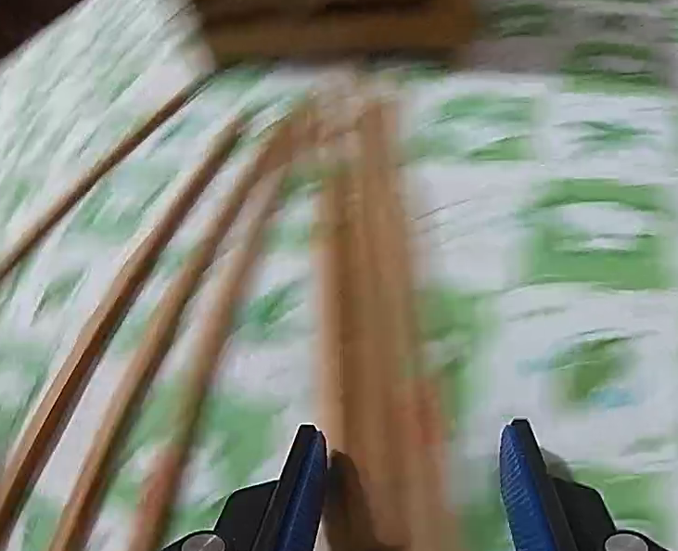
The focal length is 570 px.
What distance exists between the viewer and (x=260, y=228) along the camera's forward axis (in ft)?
0.633

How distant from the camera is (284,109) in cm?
24.2

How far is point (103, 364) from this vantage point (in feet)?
0.569

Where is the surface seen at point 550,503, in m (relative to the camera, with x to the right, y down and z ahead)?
(0.034, 0.037, 0.084)

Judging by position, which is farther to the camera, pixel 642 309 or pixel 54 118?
pixel 54 118

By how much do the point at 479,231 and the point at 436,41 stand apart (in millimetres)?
108

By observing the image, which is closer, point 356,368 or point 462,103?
point 356,368

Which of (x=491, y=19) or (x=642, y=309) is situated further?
(x=491, y=19)

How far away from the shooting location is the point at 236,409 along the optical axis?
5.88 inches

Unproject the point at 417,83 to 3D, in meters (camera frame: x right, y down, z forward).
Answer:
(0.032, -0.081, 0.230)

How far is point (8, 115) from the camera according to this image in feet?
1.181

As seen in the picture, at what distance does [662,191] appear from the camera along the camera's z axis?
15.6 centimetres

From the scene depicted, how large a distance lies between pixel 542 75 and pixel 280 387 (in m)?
0.161

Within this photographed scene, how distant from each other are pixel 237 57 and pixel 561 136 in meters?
0.174

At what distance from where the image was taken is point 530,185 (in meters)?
0.173

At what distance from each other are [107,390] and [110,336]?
22mm

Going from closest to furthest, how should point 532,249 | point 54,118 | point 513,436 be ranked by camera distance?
point 513,436 < point 532,249 < point 54,118

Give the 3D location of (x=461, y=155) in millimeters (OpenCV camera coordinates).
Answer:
(42, -42, 192)

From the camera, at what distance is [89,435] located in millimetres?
156

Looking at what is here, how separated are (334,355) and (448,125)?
0.103 metres

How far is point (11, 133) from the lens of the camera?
13.12 inches

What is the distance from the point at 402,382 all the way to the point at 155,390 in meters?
0.074

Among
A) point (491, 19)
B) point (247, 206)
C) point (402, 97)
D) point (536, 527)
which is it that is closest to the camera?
point (536, 527)
